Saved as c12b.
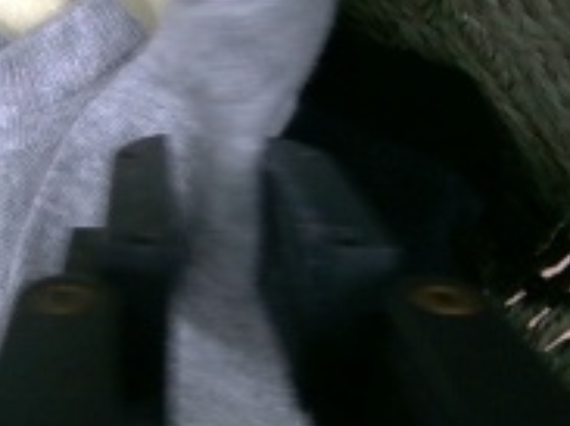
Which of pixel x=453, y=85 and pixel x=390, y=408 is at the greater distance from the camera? It would be pixel x=453, y=85.
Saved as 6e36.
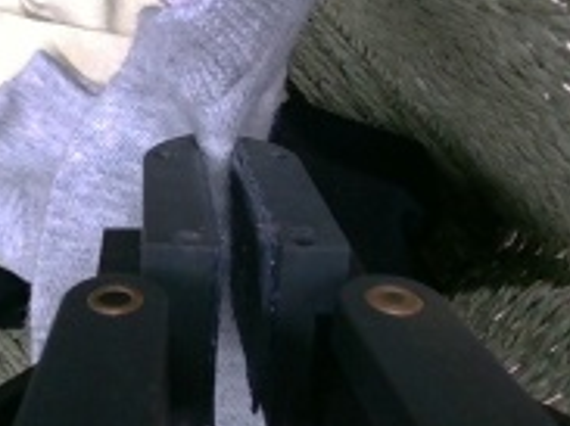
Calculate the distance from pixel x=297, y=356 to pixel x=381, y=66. Close to 178mm.
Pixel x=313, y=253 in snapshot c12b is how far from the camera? I'd say 78mm.
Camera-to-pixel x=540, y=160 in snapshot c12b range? I'd estimate 175mm.
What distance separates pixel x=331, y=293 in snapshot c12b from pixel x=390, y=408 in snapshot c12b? 13mm or so.
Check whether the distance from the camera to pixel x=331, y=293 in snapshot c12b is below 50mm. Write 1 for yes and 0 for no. 0
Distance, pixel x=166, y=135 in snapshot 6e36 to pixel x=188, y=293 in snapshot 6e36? About 48mm.
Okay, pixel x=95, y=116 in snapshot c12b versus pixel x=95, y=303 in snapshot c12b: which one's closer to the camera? Pixel x=95, y=303 in snapshot c12b, I think.
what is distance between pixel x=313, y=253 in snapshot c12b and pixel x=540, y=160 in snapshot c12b That's roughly 114mm.
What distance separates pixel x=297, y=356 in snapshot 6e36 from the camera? That's 83mm.
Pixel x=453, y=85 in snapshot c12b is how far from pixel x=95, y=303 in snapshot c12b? Looks like 115mm.
